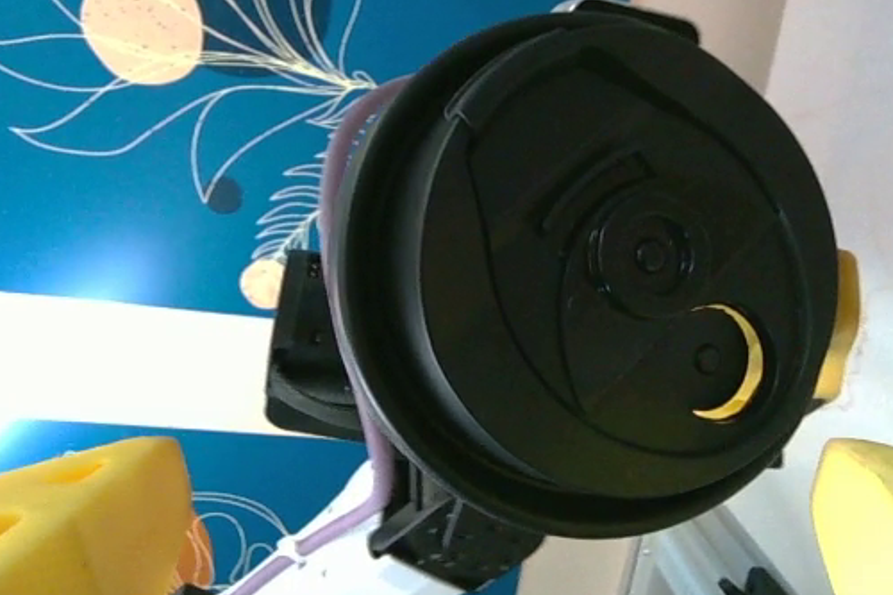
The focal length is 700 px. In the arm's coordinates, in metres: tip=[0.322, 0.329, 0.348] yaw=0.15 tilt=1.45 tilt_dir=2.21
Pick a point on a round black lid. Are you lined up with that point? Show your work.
Round black lid: pixel (611, 277)
Where the gripper would land if lowered vertically: (528, 474)
Offset right in the image ~ 0.011 m
Offset up in the image ~ 0.026 m
Image right, in the arm's axes = (cos(yaw), sin(yaw)) = (cos(0.15), sin(0.15)) = (0.989, 0.149)
Image up, in the arm's axes = (-sin(yaw), cos(yaw)) = (-0.149, 0.989)
Move = offset right * image right + offset up * image up = 0.011 * (0.989, 0.149) + 0.026 * (-0.149, 0.989) = (0.007, 0.027) m
Target = tip + move = (0.322, 0.329) + (0.007, 0.027) = (0.329, 0.356) m
Distance to move = sqrt(0.007**2 + 0.027**2) = 0.028 m
Lined up (within 0.02 m)? 0.028 >= 0.02, so no
